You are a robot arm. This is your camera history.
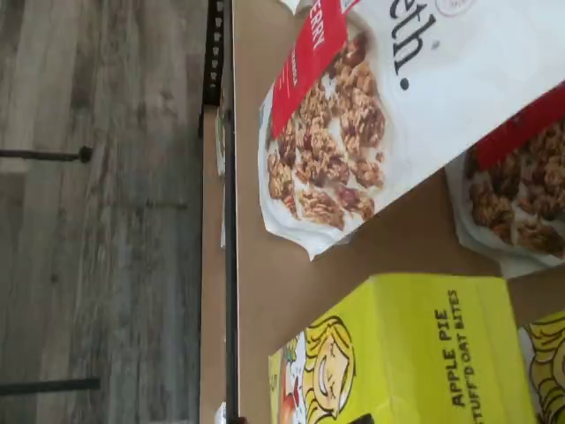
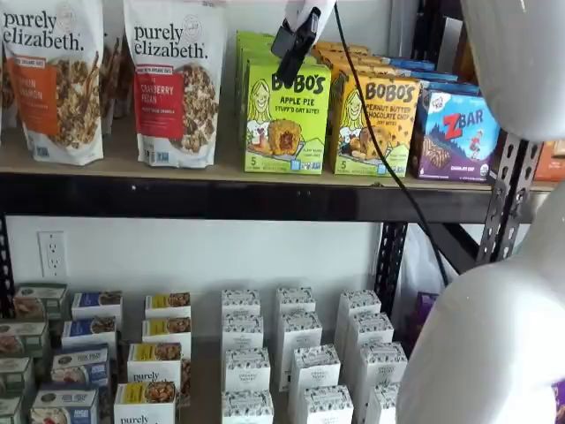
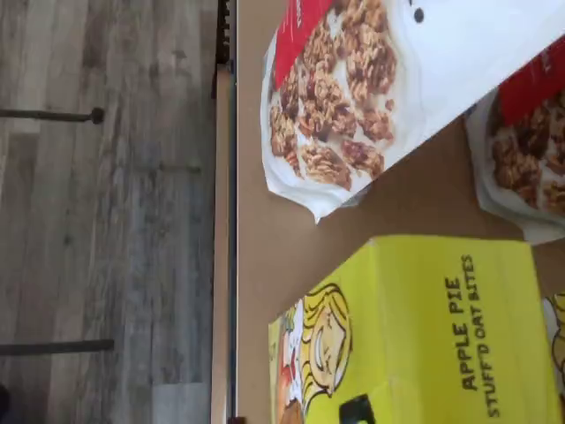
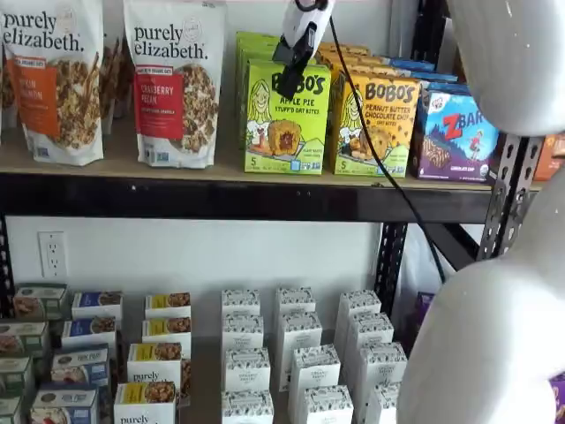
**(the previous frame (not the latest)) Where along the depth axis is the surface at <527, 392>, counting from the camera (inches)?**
5.3 inches or so.

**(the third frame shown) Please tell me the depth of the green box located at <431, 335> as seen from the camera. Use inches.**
Close to 5.3 inches.

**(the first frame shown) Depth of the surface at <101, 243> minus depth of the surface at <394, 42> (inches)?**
That's about 33.0 inches.

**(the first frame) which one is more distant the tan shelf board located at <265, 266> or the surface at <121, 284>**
Farther: the surface at <121, 284>

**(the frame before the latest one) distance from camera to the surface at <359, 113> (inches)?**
Close to 8.6 inches.

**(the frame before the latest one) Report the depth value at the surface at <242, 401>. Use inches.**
Somewhere near 10.5 inches.

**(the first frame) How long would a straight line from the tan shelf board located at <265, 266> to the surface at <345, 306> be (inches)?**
~5.6 inches

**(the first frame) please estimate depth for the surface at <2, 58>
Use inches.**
Depth: 46.9 inches.

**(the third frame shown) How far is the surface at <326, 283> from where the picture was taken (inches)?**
That's 7.3 inches.

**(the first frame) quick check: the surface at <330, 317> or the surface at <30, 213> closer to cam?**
That's the surface at <330, 317>.

